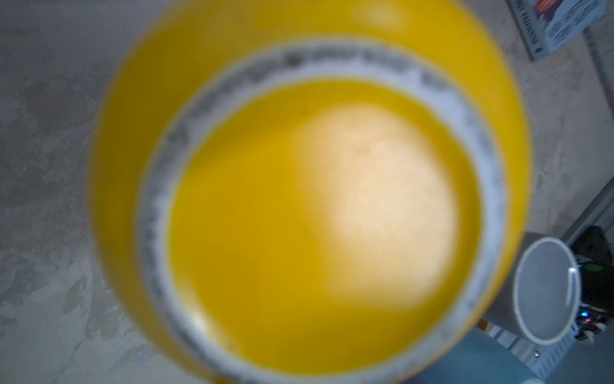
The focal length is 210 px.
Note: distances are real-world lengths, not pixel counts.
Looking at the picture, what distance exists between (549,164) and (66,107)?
0.625 m

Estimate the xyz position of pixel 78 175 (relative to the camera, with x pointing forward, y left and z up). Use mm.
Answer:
(185, 187, 8)

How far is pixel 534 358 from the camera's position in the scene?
32.3 cm

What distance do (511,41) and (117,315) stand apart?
1.954 feet

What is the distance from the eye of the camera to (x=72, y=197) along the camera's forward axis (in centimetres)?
18.4

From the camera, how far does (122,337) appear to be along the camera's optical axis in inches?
7.51

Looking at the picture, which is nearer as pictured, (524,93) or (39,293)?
(39,293)

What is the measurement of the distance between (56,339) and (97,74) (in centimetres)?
21.4

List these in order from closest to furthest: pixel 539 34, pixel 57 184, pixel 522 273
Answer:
pixel 522 273 < pixel 57 184 < pixel 539 34

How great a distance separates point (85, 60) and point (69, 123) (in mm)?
54

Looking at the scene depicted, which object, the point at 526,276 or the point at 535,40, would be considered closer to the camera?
the point at 526,276

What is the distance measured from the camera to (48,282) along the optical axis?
17.8 centimetres

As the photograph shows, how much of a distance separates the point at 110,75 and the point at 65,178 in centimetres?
9.3

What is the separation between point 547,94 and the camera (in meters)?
0.346

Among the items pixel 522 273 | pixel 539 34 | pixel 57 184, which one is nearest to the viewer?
pixel 522 273

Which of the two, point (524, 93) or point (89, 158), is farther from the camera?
point (524, 93)

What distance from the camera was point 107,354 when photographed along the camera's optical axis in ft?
0.616

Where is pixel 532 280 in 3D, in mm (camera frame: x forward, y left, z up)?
(162, -179, -67)

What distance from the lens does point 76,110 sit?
0.610 feet

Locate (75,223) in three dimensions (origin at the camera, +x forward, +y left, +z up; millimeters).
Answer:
(184, 187, -31)

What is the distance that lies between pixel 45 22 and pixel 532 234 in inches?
16.98

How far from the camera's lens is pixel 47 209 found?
179 millimetres

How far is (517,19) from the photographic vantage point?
32.8cm
